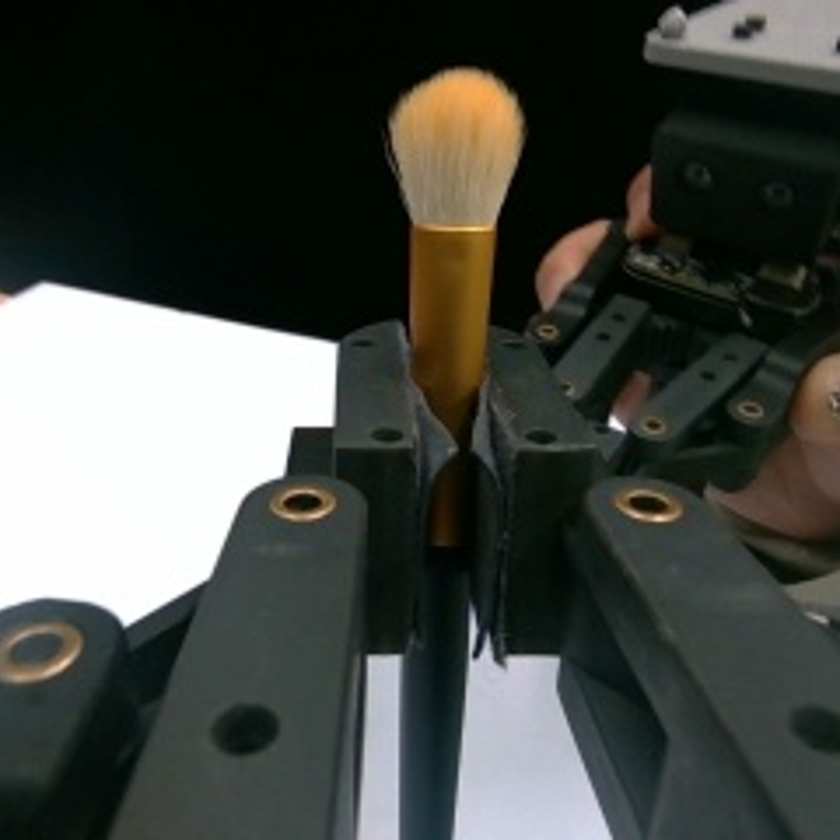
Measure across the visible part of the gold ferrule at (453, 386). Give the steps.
Real span ≈ 4.1 cm
Opposite edges: (453, 229), (453, 544)
Apparent span = 544 - 229 = 315 px
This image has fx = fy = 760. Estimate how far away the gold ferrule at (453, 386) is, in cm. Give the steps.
Depth = focal length × real span / apparent span = 760 × 4.1 / 315 = 9.9 cm
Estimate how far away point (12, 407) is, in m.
0.449
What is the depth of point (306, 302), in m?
1.176
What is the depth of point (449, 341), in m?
0.102
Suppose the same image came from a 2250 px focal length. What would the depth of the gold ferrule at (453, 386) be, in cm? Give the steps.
Depth = focal length × real span / apparent span = 2250 × 4.1 / 315 = 29.3 cm
